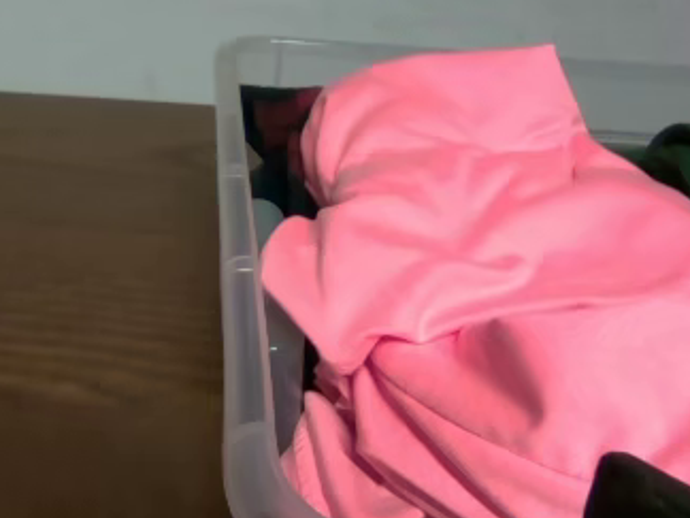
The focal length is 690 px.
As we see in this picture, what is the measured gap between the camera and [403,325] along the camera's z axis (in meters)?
0.19

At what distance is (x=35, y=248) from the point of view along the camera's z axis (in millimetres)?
386

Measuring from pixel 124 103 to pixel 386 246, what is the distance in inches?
17.14

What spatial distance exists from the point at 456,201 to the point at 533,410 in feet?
0.28

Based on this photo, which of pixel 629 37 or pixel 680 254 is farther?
pixel 629 37

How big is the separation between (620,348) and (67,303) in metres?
0.28

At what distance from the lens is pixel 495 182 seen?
23.9cm

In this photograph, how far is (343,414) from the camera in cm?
21.0

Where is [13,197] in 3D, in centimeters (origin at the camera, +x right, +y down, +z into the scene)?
(-21.6, -4.0, 42.5)

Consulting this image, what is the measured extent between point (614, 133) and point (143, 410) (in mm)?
278

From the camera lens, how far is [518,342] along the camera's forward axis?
0.548ft

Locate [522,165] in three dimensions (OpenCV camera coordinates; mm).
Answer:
(60, -33, 252)

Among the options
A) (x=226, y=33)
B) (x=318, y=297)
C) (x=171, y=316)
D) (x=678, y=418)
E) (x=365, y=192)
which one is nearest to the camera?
(x=678, y=418)

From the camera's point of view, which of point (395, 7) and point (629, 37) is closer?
point (395, 7)

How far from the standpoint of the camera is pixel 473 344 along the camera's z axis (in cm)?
18.1

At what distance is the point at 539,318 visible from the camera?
167mm

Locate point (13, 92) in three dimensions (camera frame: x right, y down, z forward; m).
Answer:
(-0.284, -0.143, 0.556)

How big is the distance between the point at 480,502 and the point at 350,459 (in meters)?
0.04

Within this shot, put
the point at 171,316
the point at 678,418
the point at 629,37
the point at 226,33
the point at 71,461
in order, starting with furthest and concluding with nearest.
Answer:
the point at 629,37
the point at 226,33
the point at 171,316
the point at 71,461
the point at 678,418

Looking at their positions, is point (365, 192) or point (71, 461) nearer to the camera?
point (365, 192)

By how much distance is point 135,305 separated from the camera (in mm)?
359

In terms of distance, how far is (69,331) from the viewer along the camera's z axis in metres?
0.34

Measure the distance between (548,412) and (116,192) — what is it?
362mm
